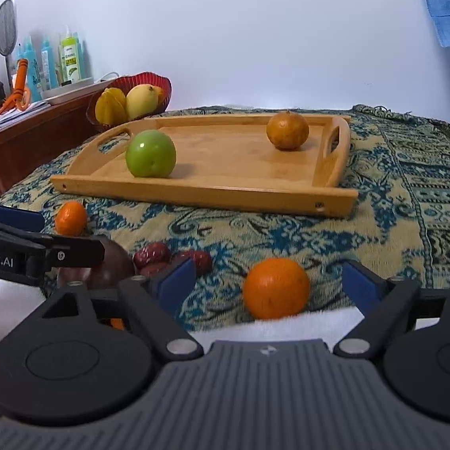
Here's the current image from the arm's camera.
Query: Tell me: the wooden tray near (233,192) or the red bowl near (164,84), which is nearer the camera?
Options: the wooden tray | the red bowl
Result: the wooden tray
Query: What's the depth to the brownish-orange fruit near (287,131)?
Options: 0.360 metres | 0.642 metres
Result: 0.360 metres
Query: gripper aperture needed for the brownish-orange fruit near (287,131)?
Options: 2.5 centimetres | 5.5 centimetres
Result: 5.5 centimetres
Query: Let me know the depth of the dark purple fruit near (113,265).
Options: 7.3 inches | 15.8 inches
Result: 7.3 inches
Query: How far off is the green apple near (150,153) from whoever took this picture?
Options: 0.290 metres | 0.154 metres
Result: 0.290 metres
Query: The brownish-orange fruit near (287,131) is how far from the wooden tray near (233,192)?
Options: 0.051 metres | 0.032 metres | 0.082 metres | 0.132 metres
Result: 0.132 metres
